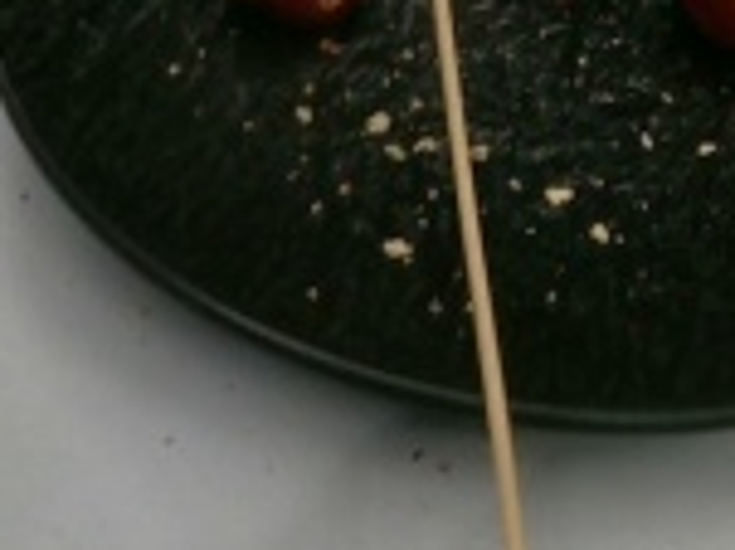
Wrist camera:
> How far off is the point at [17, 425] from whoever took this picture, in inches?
I'd estimate 6.6 in.
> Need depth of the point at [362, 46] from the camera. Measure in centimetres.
Roughly 21.3 cm.
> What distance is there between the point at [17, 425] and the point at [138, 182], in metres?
Roughly 0.045 m.
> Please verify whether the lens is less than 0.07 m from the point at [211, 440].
no
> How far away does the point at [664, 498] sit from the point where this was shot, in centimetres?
Close to 17.2 cm.
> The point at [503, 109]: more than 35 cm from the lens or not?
no
